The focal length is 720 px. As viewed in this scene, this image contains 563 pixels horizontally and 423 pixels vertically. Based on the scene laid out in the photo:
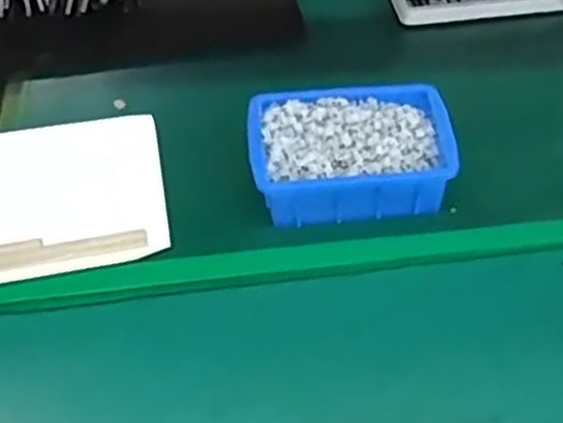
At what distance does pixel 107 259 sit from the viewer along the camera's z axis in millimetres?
539

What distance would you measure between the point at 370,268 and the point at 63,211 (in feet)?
0.763

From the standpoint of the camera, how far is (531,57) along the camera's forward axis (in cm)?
67.3

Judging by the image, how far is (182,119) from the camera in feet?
2.067

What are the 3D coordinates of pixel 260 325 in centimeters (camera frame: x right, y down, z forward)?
(-1.4, 8.6, 55.0)

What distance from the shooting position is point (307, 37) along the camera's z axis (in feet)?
2.319

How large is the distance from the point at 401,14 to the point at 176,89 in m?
0.225

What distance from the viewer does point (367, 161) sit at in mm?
524

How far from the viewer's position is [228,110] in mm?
643

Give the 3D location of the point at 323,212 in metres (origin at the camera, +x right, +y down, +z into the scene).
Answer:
(0.032, 0.001, 0.531)

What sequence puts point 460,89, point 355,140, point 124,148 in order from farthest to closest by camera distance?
point 460,89 > point 124,148 > point 355,140

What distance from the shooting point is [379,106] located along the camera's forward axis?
55.2 cm

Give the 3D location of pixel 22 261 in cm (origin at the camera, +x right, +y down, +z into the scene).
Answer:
(-17.9, 3.6, 54.2)

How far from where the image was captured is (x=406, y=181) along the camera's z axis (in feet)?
1.705

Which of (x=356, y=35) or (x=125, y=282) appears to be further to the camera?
(x=356, y=35)

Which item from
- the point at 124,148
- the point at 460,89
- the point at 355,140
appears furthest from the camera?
the point at 460,89

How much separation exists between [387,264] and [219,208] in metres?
0.137

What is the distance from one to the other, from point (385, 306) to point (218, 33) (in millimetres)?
302

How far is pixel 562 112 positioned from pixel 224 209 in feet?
1.061

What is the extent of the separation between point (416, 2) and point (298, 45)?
0.123 metres

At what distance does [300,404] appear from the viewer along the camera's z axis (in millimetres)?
536

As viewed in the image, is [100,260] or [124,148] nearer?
[100,260]

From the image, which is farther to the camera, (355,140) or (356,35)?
(356,35)
